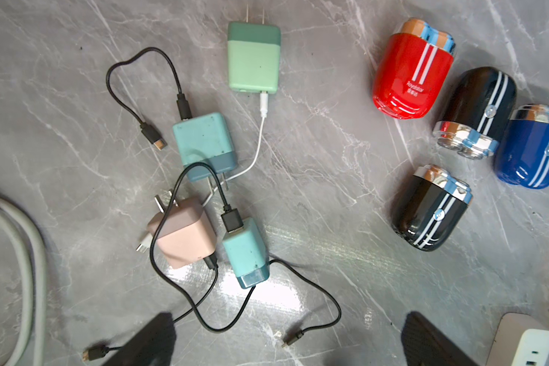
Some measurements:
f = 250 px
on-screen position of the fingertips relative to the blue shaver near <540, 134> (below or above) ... below
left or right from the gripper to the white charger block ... right
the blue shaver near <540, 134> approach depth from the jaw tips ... 157 mm
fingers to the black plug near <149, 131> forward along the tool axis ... 148 mm
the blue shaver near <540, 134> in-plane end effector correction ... right by 223 mm, up by 23 mm
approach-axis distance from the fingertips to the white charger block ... 101 mm
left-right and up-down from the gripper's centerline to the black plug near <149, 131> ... left by 120 mm, up by 28 mm
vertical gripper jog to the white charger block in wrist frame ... down by 181 mm
